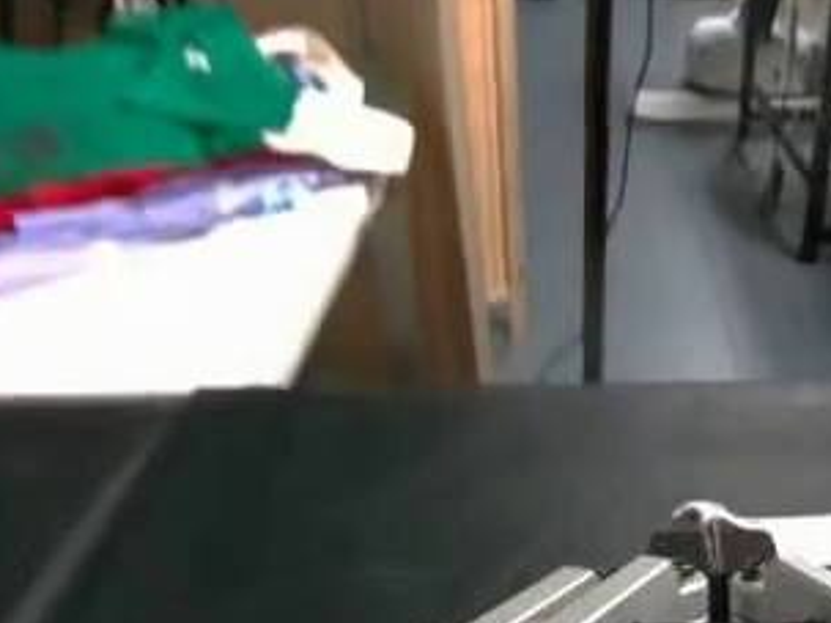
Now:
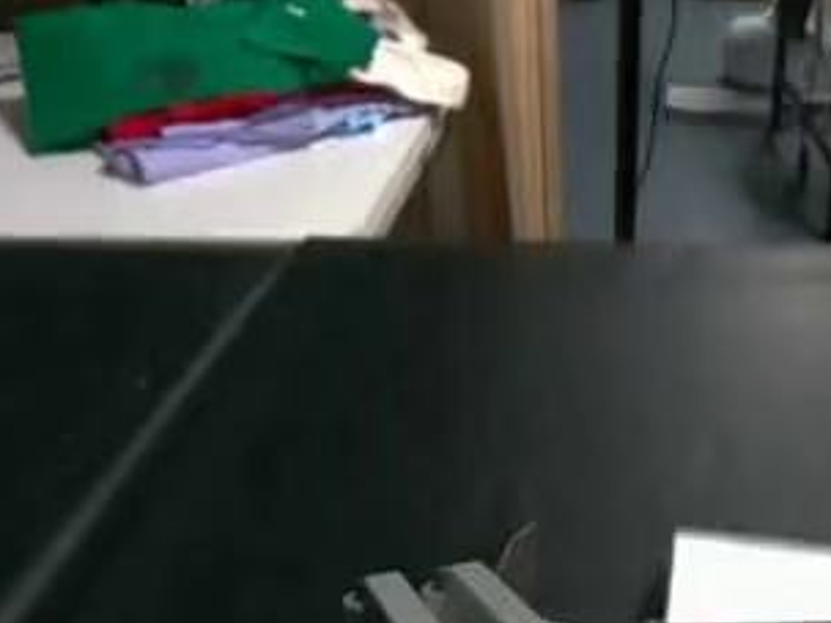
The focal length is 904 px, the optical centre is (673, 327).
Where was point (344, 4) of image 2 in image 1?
[258, 47]
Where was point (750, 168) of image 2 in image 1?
[718, 179]
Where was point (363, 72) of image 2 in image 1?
[281, 137]
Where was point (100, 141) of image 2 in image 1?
out of view
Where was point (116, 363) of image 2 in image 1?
out of view
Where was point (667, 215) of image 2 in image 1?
[635, 234]
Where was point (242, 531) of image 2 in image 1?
out of view
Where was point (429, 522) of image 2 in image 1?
out of view
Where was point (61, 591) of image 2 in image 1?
out of view
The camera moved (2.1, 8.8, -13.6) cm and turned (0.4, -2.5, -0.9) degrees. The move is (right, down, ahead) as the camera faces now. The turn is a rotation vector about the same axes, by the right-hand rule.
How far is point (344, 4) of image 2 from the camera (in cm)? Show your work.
In image 1: (258, 47)
Lens distortion: small
With the camera's turn undone = (258, 47) rotated by (-0.4, 2.5, 0.9) degrees = (310, 53)
Parallax in y = 53 − 4 = 49 px
Pixels from centre = 53 − 327 = -274 px
Depth = (focal length × move down − pixels from centre × move ahead) / parallax = (904 × 8.8 − (-274) × (-13.6)) / 49 = (7955.2 − 3726.4) / 49 = 4228.8 / 49 = 86.3 cm
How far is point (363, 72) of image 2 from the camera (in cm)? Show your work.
In image 1: (281, 137)
Lens distortion: small
With the camera's turn undone = (281, 137) rotated by (-0.4, 2.5, 0.9) degrees = (330, 141)
Parallax in y = 141 − 72 = 69 px
Pixels from centre = 141 − 327 = -186 px
Depth = (focal length × move down − pixels from centre × move ahead) / parallax = (904 × 8.8 − (-186) × (-13.6)) / 69 = (7955.2 − 2529.6) / 69 = 5425.6 / 69 = 78.6 cm
